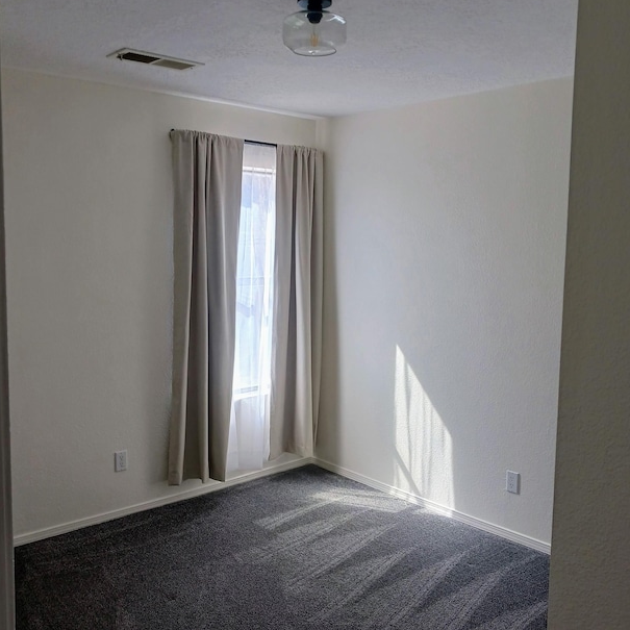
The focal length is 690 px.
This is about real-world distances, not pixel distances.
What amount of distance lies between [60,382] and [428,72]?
2.47m

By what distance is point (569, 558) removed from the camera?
987mm

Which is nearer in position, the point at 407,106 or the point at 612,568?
the point at 612,568

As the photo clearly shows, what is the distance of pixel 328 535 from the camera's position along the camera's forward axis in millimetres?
3739

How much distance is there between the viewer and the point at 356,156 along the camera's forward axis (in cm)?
446

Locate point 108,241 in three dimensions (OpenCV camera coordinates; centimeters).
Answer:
(-114, -41, 378)

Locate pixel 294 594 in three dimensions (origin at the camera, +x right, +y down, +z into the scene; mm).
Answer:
(-95, 1270, 3120)

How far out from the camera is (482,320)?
3795 mm

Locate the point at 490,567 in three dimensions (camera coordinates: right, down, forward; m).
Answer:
(0.87, 1.25, 3.41)

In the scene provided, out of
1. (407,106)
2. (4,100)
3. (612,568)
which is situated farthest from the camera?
(407,106)

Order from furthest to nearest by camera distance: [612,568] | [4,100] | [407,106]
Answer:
[407,106], [4,100], [612,568]

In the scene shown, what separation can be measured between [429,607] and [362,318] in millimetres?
1953

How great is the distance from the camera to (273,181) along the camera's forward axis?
4.46 m

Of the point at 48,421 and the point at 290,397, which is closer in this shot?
the point at 48,421

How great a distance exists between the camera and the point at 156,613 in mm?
2941

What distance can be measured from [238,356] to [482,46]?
2406mm

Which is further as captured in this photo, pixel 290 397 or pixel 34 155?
pixel 290 397

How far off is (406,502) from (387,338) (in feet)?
3.34

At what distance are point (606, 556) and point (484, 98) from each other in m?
3.18

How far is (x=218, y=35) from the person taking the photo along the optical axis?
275cm

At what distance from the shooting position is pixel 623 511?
36.3 inches

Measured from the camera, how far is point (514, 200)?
11.8 feet

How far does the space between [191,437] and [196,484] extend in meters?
0.34
